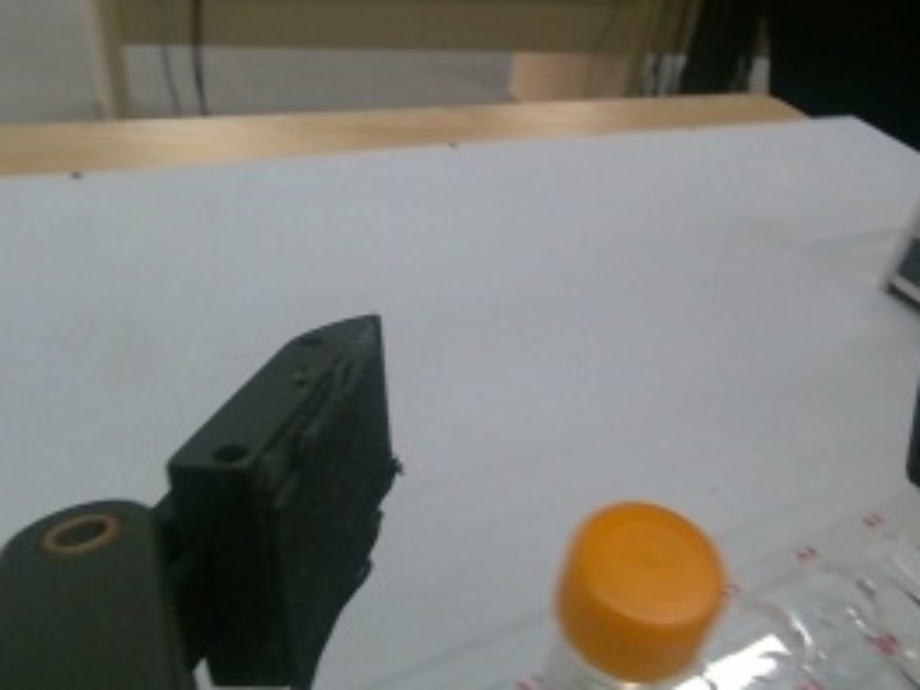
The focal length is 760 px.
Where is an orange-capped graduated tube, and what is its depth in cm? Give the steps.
Pixel: (641, 569)
Endpoints: (561, 632), (689, 664)
Size in the image = √((689 − 561)² + (664 − 632)²) = 132 px
Actual size ≈ 1.7 cm
Distance from the camera = focal length × actual size / size in the image = 760 × 1.7 / 132 = 9.8 cm
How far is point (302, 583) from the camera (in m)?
0.069
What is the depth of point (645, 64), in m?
1.924
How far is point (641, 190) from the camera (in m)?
0.474
